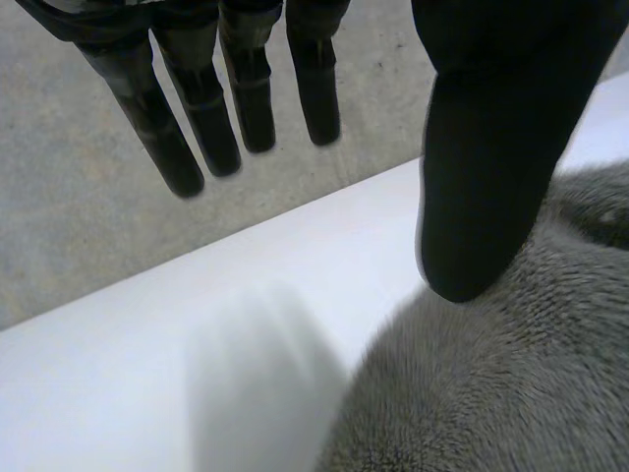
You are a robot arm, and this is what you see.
Prompt: Pixel (339,329) from pixel (264,323), distance in millimeters? Answer in a sentence.
Response: Between pixel (339,329) and pixel (264,323), the distance is 70 millimetres.

Prompt: Please report the distance between the lens and pixel (339,329). (Unit: millimeters) Answer in a sentence.
Response: As far as I can tell, pixel (339,329) is 276 millimetres from the camera.

Prompt: Checking: how far is pixel (409,98) from my camera right now in millimeters? Answer in a sentence.
Response: From the viewpoint of this photo, pixel (409,98) is 588 millimetres away.

Prompt: Determine whether pixel (264,323) or pixel (139,168) is closer to the camera. Answer in a sentence.
Response: Between pixel (264,323) and pixel (139,168), the lens is nearest to pixel (264,323).

Prompt: From pixel (133,342), how far is pixel (139,168) in millimeters? Answer in a sentence.
Response: A string stretched from pixel (133,342) to pixel (139,168) would measure 237 millimetres.

Prompt: Between pixel (18,224) and pixel (23,439), what's closest to the camera? Answer in a sentence.
Response: In this photo, of pixel (18,224) and pixel (23,439), the one closer to the camera is pixel (23,439).

Prompt: Find the depth of pixel (133,342). (Unit: millimeters) Answer in a sentence.
Response: The z-distance from the camera to pixel (133,342) is 352 millimetres.

